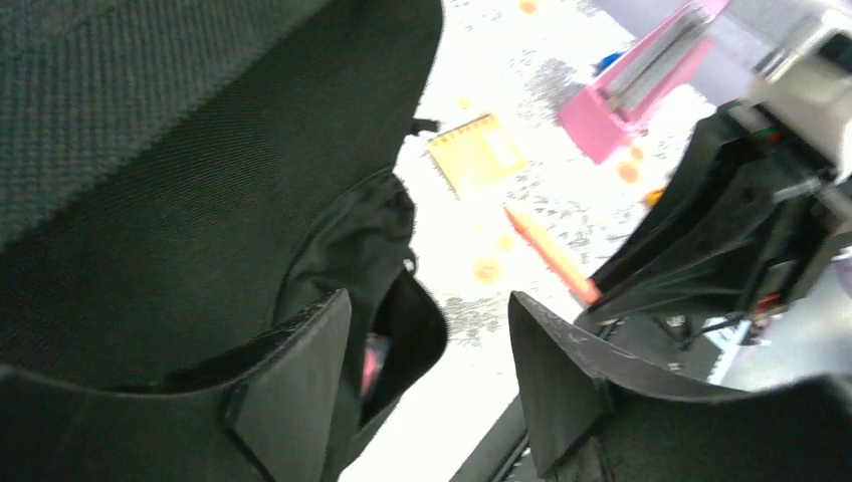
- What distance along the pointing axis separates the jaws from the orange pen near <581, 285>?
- Approximately 56 mm
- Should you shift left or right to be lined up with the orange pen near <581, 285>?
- Right
